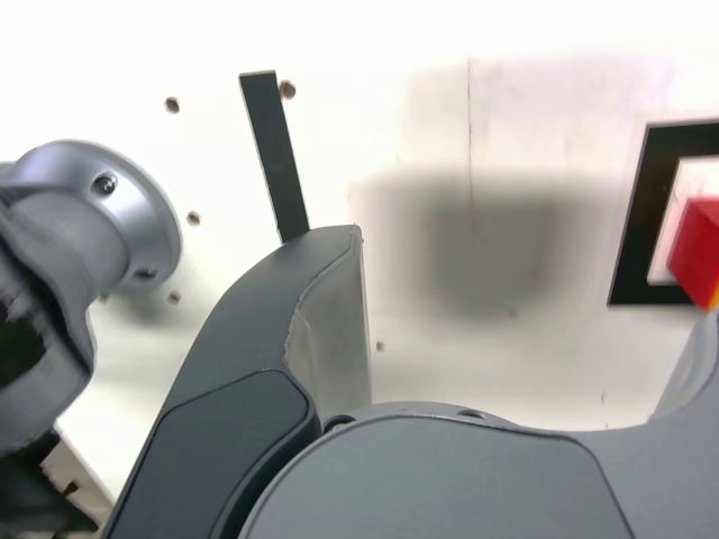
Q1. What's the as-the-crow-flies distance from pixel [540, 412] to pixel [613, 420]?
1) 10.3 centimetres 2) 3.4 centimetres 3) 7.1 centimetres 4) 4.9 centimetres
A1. 4

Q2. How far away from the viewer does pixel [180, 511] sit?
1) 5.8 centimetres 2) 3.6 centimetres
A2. 1

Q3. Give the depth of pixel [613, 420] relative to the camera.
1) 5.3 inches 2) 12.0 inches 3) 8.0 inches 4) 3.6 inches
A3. 2

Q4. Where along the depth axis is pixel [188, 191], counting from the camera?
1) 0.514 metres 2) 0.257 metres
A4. 2

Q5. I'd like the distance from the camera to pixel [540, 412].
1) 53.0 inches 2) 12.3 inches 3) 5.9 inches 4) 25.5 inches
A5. 2

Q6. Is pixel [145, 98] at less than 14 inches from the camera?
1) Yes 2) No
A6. 1

